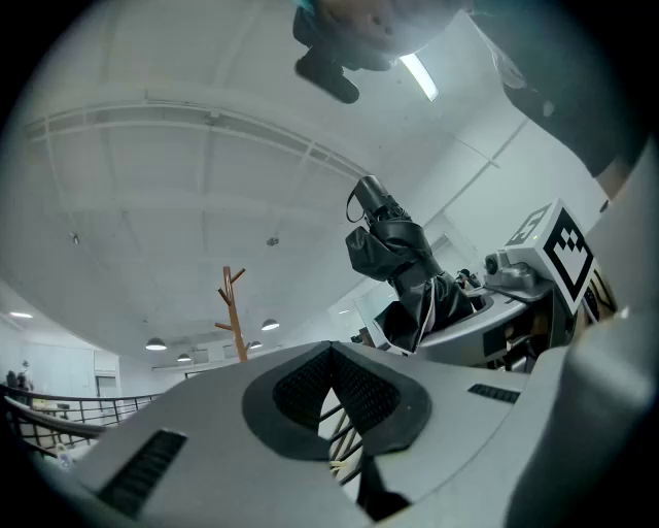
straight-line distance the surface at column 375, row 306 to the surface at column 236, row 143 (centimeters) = 547
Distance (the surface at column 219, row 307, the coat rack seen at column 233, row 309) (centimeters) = 517
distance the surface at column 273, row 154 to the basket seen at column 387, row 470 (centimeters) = not in the image
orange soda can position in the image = no orange soda can in view
